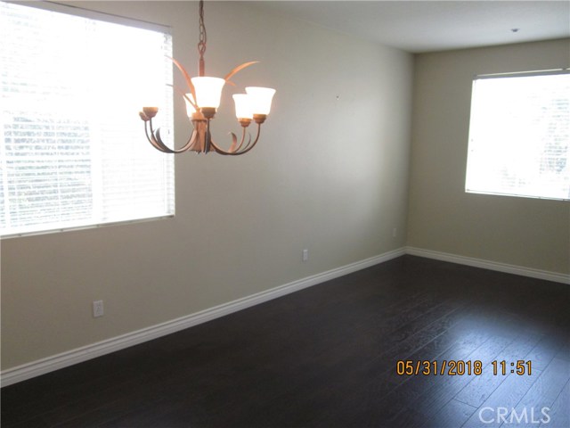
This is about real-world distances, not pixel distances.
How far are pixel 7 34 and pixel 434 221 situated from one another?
487cm

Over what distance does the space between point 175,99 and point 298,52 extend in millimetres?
1433

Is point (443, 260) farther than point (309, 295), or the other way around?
point (443, 260)

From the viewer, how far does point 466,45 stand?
5.06 m

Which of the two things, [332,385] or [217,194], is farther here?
[217,194]

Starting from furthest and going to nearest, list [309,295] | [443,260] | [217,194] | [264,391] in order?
[443,260] > [309,295] > [217,194] > [264,391]

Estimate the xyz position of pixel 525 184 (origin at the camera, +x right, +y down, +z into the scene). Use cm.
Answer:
(266, -33, 507)

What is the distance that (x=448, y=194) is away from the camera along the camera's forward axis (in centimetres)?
564

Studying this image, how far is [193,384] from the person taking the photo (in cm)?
274

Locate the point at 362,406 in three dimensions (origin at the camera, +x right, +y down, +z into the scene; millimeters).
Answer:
(436, 1074, 2559)

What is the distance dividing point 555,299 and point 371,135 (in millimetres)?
2490

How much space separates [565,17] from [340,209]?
2597 mm

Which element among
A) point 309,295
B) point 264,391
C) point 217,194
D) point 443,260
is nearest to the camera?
point 264,391

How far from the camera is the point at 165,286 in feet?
11.1

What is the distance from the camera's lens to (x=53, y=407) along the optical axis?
2.47m

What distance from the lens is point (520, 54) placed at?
490 centimetres

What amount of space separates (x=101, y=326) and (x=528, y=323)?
3322mm

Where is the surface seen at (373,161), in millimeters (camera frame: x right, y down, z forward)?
(1029, -605, 5309)

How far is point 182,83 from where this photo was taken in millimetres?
3254

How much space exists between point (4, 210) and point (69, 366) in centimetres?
105

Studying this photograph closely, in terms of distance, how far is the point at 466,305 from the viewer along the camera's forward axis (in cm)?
419

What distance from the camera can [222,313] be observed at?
149 inches

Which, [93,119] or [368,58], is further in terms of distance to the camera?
[368,58]
